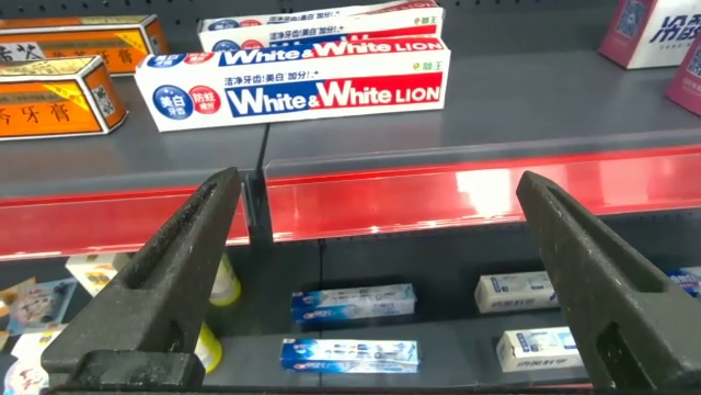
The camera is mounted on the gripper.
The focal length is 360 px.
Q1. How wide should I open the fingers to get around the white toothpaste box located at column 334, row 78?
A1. Something like 5.0 centimetres.

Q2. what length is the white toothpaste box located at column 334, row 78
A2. Probably 20.9 centimetres.

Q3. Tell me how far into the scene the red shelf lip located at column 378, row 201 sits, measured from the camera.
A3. Estimated at 22.6 centimetres.

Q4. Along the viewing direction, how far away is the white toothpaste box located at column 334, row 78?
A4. I'd say 24.6 centimetres.

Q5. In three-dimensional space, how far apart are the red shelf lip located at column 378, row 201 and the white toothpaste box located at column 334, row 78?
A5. Straight line: 9.1 centimetres.

